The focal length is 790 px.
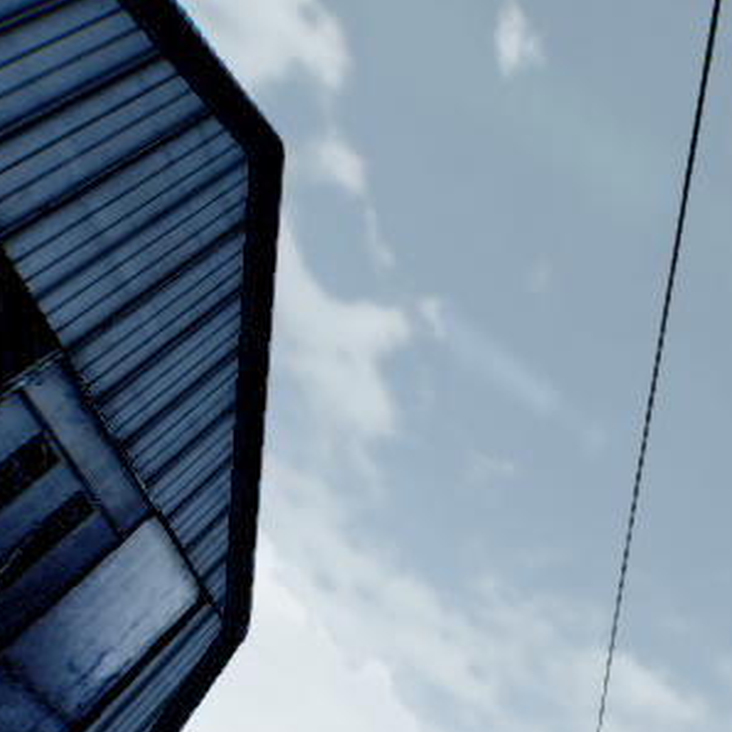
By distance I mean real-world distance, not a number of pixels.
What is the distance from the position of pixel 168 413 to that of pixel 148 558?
3635 millimetres

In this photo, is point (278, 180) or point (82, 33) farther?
point (278, 180)

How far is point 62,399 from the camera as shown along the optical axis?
53.2 ft

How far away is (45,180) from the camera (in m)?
15.2

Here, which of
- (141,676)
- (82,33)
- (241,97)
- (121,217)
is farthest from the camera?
(141,676)

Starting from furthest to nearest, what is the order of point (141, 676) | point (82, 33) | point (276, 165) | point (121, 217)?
1. point (141, 676)
2. point (276, 165)
3. point (121, 217)
4. point (82, 33)

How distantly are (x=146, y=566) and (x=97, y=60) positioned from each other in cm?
1054

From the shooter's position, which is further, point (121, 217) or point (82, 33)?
point (121, 217)

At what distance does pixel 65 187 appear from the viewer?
50.7 ft

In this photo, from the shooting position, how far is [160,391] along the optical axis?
18.3 m

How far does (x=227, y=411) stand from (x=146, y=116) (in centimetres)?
671

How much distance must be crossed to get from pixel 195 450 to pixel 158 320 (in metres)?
3.45

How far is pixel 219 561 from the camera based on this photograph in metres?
21.4

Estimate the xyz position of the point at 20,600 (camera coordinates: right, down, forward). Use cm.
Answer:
(-688, 491, 1656)

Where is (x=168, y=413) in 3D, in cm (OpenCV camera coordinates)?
(-429, 129, 1863)

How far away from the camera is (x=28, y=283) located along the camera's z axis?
15.3 metres

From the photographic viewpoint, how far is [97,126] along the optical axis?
51.4ft

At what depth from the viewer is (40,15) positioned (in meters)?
14.5

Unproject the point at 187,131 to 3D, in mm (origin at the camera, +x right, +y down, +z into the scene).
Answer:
(-3237, -4223, 17186)

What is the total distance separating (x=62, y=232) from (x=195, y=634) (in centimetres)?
1119

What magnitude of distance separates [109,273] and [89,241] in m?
0.71

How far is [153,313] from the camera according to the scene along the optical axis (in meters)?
17.6
